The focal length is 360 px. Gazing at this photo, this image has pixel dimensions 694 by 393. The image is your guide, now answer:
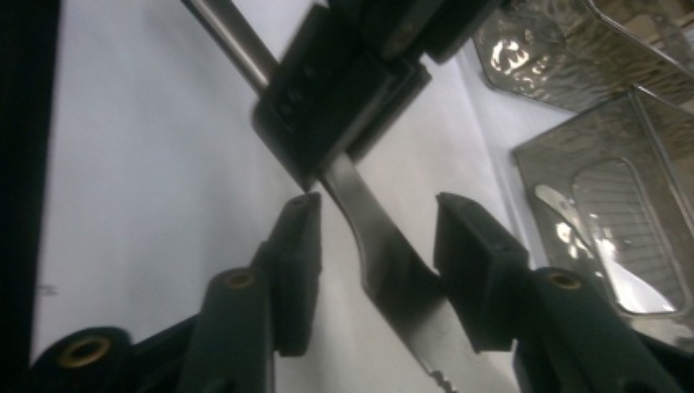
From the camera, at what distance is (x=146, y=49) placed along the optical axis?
0.132 metres

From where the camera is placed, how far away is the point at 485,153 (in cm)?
23.0

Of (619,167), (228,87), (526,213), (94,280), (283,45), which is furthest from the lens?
(526,213)

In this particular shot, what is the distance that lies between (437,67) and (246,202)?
166 mm

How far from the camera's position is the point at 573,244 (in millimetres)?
210

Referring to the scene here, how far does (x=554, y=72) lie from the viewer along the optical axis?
0.840 ft

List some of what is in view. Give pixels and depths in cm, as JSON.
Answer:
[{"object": "knife", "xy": [385, 246], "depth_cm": 9.8}]

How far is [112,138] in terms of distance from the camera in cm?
11.6

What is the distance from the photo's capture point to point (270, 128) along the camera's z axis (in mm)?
87

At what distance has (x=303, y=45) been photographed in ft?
0.254

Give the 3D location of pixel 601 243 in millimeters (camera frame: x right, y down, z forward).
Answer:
(143, 26, 198)

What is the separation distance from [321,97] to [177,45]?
94 millimetres

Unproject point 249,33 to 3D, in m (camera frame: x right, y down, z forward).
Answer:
(-0.028, -0.047, 0.102)

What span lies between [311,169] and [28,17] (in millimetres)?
112

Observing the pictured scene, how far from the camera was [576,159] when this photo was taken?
0.684 ft

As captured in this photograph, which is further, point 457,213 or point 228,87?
point 228,87

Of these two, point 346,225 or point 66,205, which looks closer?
point 66,205

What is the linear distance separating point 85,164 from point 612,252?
24.5cm
